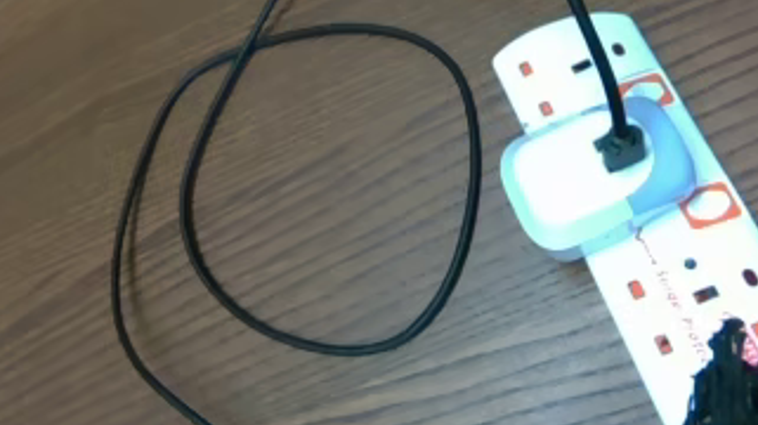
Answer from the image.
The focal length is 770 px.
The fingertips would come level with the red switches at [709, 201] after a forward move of 191 millimeters.
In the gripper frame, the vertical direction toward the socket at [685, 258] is down.
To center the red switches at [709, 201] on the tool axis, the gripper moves 152 millimeters to the right and 87 millimeters down.
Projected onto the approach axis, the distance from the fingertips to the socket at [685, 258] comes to 177 millimeters.
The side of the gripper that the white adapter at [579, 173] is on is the right.
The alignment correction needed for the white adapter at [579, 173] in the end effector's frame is 97 millimeters to the right and 72 millimeters down.
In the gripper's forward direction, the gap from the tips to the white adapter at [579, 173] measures 186 millimeters.
